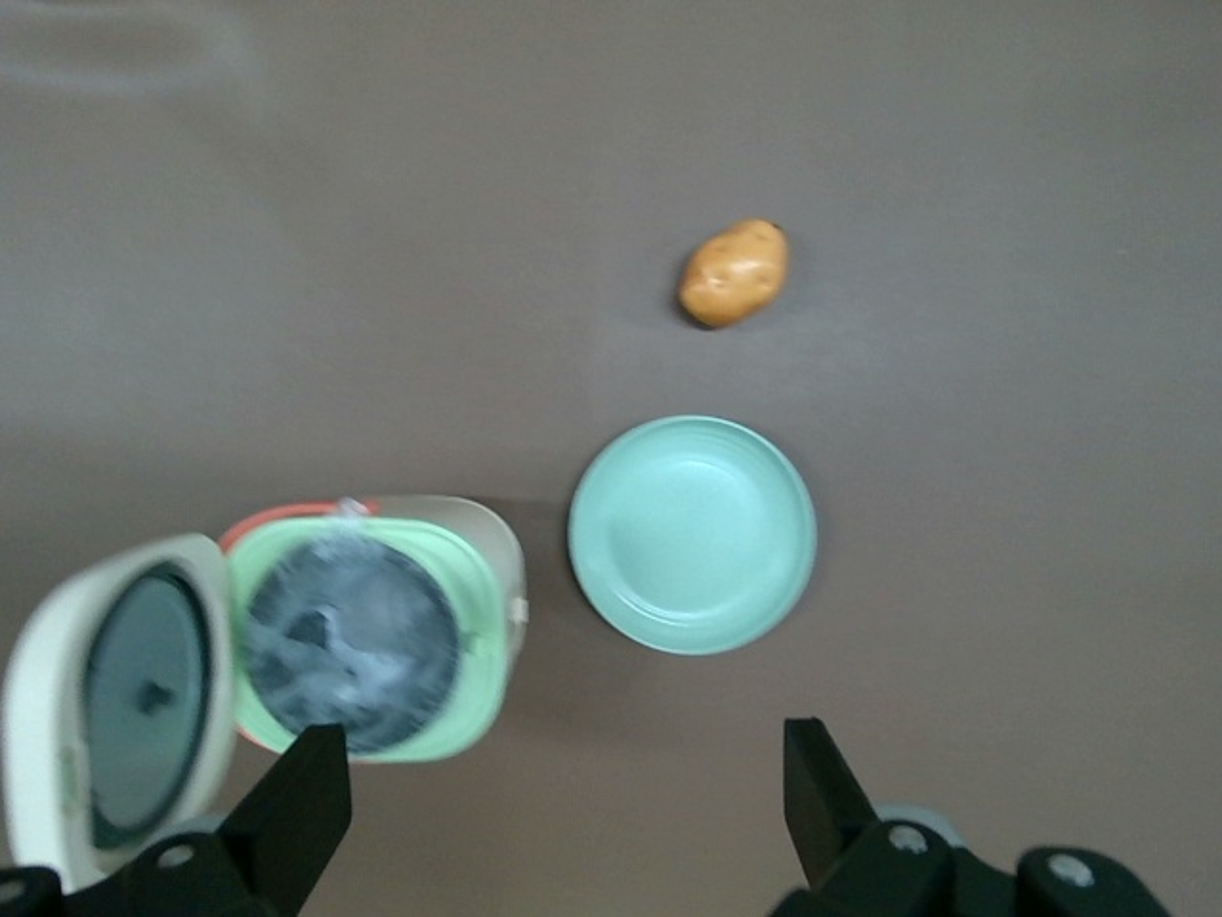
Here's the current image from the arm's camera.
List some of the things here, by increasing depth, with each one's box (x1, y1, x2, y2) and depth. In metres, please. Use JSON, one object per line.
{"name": "brown potato", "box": [678, 220, 789, 329], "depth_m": 0.562}
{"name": "light green plate", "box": [569, 416, 817, 655], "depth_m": 0.625}

